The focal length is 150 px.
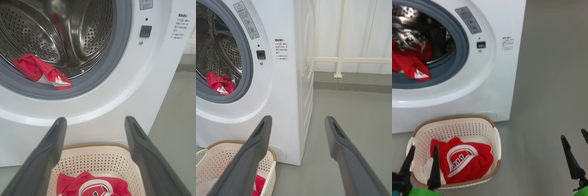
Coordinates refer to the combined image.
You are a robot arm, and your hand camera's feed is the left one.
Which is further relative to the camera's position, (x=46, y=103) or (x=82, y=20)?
(x=82, y=20)

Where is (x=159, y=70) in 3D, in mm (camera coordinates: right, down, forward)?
(149, -66, 360)

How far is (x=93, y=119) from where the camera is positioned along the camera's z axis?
0.42 metres

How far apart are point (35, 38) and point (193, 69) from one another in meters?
1.33

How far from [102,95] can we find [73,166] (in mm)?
284

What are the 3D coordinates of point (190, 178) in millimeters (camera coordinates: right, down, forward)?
(362, 314, 541)

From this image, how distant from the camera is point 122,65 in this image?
0.36 meters

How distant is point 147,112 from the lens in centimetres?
43.8

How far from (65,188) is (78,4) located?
66.4 cm

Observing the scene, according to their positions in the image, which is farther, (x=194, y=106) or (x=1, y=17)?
(x=194, y=106)

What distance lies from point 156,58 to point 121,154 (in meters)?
0.32

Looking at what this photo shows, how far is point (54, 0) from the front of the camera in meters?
0.57

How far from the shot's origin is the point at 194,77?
1.28 meters

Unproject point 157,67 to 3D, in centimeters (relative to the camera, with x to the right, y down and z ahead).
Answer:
(14.1, -7.2, 35.5)

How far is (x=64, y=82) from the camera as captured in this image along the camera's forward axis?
1.243 feet

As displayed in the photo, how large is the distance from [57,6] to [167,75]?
1.628ft

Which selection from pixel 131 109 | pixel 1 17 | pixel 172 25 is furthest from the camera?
pixel 1 17

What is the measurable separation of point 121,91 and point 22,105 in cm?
26.6

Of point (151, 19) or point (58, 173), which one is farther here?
point (58, 173)

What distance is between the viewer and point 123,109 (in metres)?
0.42

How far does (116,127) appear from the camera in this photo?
45.7 cm

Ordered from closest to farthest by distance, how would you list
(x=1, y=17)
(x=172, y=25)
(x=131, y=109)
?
(x=172, y=25) < (x=131, y=109) < (x=1, y=17)

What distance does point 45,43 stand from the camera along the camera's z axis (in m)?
0.64
